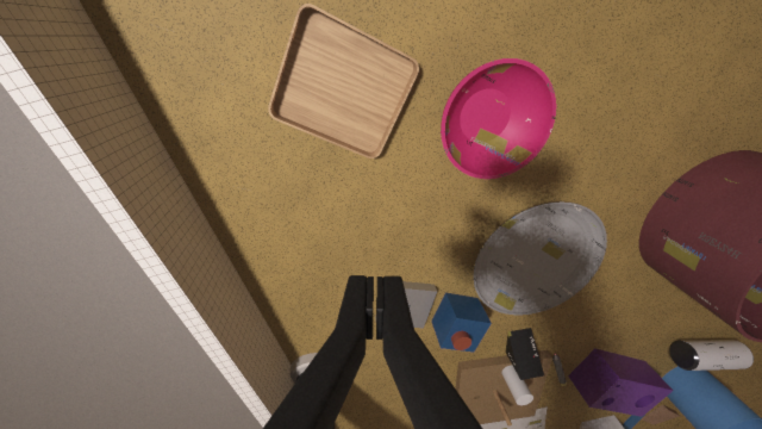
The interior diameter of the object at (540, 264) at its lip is 19.6 centimeters.
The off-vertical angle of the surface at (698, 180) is 0°.
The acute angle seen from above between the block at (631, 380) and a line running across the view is 24°.
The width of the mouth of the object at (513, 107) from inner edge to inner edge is 11.9 centimeters.
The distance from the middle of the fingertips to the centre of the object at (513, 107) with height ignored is 16.2 centimeters.
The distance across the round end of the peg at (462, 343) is 2.7 centimeters.
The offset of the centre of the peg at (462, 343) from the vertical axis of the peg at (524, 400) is 19.0 centimeters.
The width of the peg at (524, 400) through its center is 3.0 centimeters.
